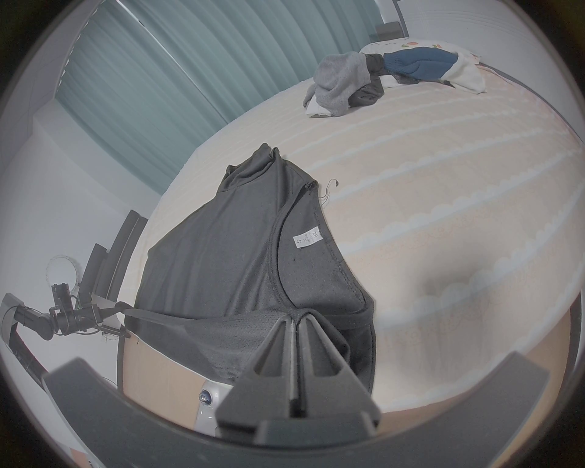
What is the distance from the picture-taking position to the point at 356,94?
0.882 feet

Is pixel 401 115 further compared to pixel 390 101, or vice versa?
pixel 390 101

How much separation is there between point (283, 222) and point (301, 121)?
0.337 meters

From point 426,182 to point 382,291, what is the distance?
0.448 ft

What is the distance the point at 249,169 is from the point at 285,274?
9.76 inches

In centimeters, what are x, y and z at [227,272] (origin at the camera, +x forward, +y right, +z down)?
(21.4, -9.2, 5.6)

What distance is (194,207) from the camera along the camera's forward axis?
1.374ft

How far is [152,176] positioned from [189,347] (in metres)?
2.606

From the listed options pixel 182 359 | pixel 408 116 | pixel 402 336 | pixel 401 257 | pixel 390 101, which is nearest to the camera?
pixel 402 336

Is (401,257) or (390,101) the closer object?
(401,257)

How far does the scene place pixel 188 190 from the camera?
55.6 cm

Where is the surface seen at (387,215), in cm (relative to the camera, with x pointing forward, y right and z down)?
(15.2, 10.2, -1.9)

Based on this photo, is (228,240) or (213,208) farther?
(213,208)

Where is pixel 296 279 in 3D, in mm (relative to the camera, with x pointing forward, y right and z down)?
(164, 5, 48)

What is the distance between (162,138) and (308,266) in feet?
7.117

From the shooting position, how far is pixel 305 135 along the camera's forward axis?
1.045 ft

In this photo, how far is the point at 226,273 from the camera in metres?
0.215

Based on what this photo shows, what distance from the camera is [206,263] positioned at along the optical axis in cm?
24.8

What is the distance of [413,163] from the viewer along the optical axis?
16.3 centimetres

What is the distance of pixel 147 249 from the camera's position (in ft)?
1.675

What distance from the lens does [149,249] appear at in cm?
46.8

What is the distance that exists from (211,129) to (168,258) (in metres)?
1.577

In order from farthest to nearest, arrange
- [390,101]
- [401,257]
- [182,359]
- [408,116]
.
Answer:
1. [390,101]
2. [408,116]
3. [182,359]
4. [401,257]
